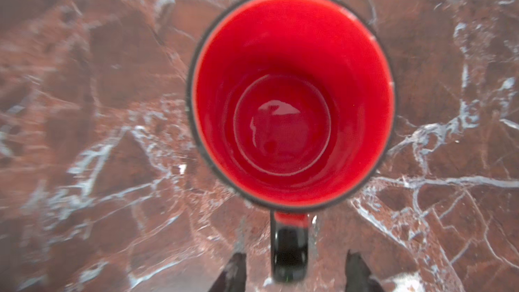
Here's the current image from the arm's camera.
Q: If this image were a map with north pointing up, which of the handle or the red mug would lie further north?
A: the red mug
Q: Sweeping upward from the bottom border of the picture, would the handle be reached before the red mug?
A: yes
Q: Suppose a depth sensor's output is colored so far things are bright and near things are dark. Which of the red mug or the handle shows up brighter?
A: the red mug
